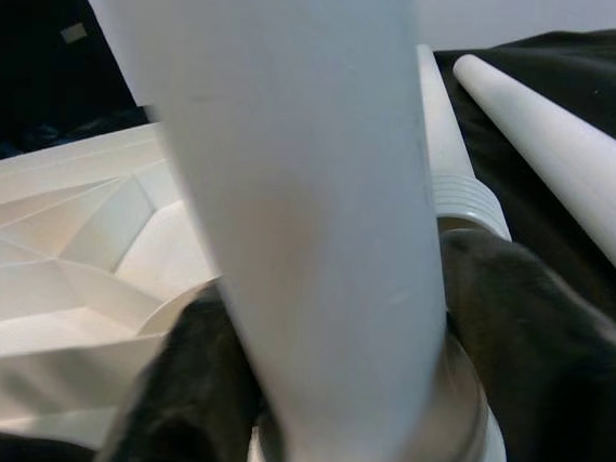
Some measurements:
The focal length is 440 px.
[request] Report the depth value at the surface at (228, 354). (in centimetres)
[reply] 6.3
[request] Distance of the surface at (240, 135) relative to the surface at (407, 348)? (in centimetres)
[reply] 3.9
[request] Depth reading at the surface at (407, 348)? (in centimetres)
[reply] 6.5
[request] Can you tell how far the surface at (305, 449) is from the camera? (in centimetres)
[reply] 7.1
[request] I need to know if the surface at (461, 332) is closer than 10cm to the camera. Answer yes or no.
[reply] yes
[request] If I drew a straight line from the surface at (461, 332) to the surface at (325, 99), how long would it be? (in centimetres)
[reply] 4.3
